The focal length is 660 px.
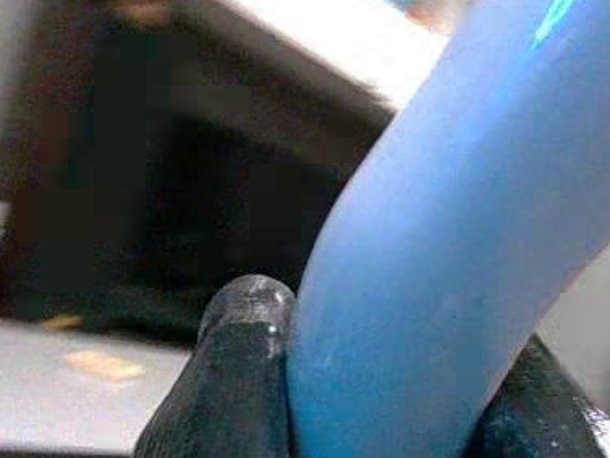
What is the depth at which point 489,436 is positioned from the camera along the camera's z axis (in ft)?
0.204

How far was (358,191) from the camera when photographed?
6.7cm

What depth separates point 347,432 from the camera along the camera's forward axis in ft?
0.209

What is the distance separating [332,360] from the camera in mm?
63

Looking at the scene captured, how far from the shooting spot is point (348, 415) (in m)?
0.063

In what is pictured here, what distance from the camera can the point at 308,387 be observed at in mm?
65

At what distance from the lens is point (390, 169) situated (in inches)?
2.53
